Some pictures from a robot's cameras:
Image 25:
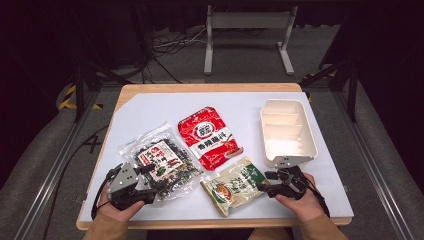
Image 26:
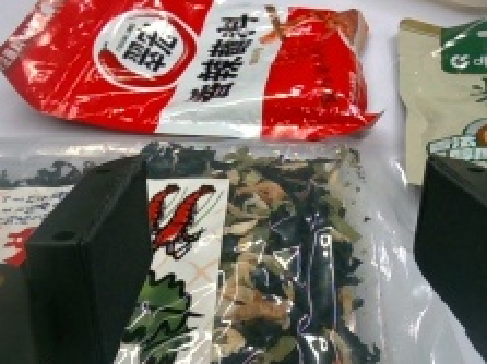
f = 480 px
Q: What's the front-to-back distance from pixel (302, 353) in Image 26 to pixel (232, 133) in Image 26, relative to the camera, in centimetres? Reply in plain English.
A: Pixel (232, 133) in Image 26 is farther by 11.2 centimeters.
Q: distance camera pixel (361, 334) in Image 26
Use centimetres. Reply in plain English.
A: Its depth is about 15.8 centimeters.
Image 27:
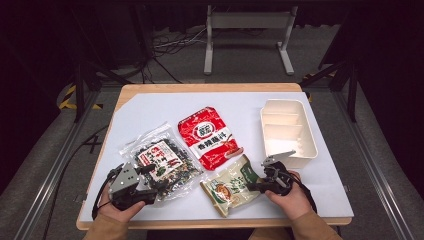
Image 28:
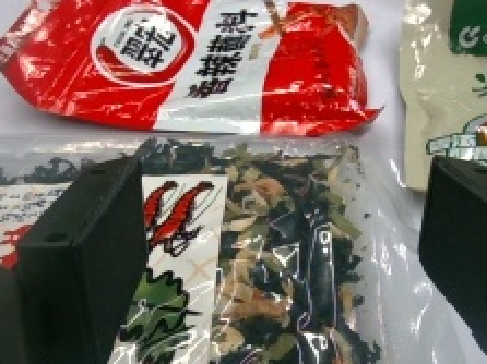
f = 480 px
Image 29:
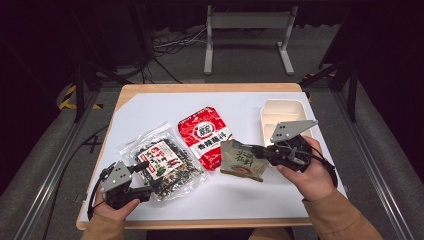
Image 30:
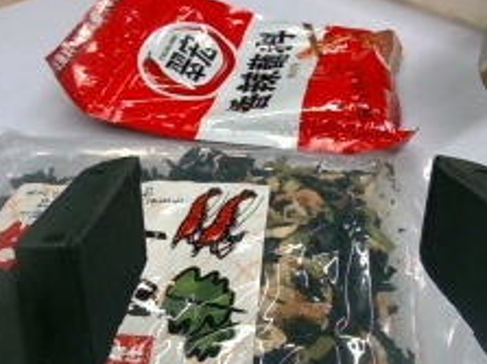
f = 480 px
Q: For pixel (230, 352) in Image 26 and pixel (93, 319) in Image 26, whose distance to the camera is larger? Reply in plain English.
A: Pixel (230, 352) in Image 26, it's more distant.
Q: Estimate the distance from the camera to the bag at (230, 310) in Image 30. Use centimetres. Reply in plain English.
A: Roughly 16.1 centimeters from the viewpoint.
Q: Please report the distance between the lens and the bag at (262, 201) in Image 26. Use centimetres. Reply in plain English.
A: Its depth is about 19.6 centimeters.
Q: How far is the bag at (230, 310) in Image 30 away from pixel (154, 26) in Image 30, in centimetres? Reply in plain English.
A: Straight line: 24.1 centimeters.
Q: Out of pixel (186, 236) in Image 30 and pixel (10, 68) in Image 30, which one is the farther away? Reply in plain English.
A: My answer is pixel (10, 68) in Image 30.
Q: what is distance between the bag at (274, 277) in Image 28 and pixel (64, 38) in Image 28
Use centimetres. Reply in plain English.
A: Around 21.6 centimeters, point to point.
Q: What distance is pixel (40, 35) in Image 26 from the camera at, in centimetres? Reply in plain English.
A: Close to 29.3 centimeters.
